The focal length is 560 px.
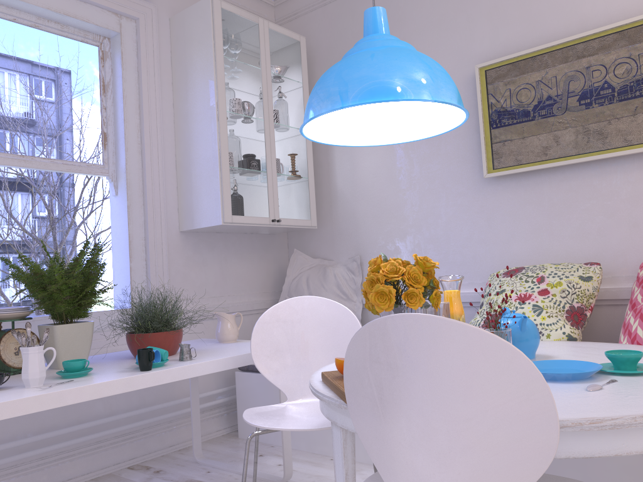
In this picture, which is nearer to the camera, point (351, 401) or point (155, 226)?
point (351, 401)

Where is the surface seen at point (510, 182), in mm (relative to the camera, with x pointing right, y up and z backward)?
(1020, 314, -3011)

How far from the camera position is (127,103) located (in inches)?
125

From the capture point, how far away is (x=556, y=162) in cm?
279

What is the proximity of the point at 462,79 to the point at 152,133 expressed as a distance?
1816mm

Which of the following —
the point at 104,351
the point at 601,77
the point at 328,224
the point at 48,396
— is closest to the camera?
the point at 48,396

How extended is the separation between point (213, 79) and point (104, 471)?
84.3 inches

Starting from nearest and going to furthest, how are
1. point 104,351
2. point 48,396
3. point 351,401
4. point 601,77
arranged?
1. point 351,401
2. point 48,396
3. point 601,77
4. point 104,351

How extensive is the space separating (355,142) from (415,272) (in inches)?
29.9

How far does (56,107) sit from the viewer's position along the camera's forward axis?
2960 mm

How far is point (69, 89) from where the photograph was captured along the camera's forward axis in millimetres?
3026

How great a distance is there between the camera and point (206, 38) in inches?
125

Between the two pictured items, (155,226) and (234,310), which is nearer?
(155,226)

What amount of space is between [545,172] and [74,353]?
239 cm

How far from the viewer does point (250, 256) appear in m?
3.75

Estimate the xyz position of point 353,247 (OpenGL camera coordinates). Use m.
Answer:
(0.21, -0.04, -3.67)

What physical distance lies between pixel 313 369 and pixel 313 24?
266cm

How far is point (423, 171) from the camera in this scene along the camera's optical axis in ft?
11.0

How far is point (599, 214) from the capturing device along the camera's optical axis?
273cm

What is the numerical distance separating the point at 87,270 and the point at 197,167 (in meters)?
1.13

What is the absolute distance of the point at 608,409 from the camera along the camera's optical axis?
1074 millimetres

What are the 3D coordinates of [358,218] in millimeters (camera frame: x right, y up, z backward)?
(241, 150, -3651)
